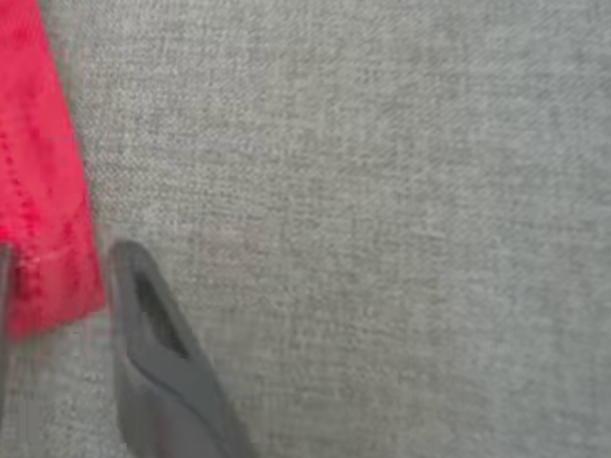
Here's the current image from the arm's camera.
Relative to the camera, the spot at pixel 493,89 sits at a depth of 11.7 centimeters.
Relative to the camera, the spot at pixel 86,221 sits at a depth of 10.2 centimeters.
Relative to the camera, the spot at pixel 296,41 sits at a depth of 11.8 centimeters.
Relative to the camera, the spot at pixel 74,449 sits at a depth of 9.6 centimeters.
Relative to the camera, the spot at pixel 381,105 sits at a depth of 11.5 centimeters.
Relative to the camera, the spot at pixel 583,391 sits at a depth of 10.5 centimeters.
